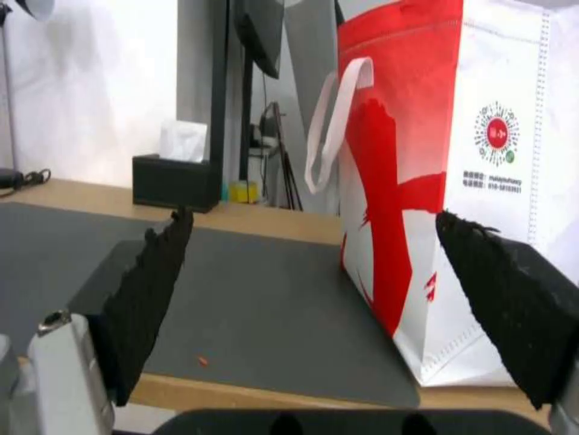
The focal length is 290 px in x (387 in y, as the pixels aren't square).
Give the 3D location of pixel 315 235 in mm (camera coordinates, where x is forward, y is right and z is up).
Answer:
(703, 60, -37)

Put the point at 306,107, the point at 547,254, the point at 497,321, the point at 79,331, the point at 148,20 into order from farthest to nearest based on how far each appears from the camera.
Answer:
the point at 306,107 > the point at 148,20 > the point at 547,254 > the point at 497,321 > the point at 79,331

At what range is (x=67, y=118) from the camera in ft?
2.97

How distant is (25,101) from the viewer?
90.5cm

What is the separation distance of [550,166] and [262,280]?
0.36 meters

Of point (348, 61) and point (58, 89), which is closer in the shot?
point (348, 61)

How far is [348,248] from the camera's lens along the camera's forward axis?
0.41 m

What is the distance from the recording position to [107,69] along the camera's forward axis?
2.881 feet

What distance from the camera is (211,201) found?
0.80 metres

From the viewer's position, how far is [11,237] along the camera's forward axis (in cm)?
49.6

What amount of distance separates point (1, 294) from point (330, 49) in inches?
64.82

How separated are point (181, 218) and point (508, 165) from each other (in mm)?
292

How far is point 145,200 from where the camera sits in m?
0.77

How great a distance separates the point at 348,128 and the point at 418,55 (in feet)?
0.34

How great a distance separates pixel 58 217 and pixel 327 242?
1.867ft

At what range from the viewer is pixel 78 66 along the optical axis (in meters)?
0.88

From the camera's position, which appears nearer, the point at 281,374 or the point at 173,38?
the point at 281,374

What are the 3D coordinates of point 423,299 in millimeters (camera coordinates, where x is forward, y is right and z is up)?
(280, 128, -62)

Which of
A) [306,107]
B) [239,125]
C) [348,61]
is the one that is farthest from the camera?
[306,107]

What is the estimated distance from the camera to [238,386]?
27.0 centimetres

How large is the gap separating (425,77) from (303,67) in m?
1.79

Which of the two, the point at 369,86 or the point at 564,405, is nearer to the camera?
the point at 564,405

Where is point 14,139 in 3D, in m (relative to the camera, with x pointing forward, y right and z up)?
(0.924, -0.881, 0.178)
